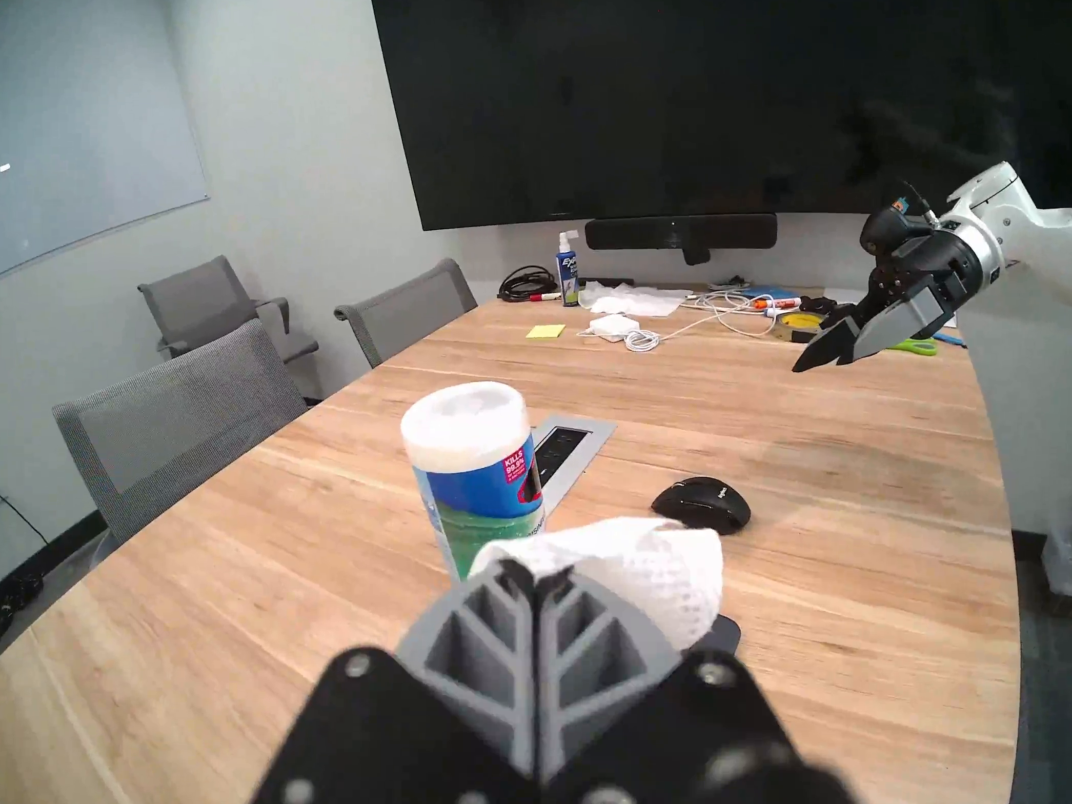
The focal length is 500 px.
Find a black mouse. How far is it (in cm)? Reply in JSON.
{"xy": [702, 501], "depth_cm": 53.5}
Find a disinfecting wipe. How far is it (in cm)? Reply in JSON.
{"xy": [465, 434], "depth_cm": 38.1}
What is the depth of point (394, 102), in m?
1.358
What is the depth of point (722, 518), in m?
0.529
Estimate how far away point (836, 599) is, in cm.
44.0
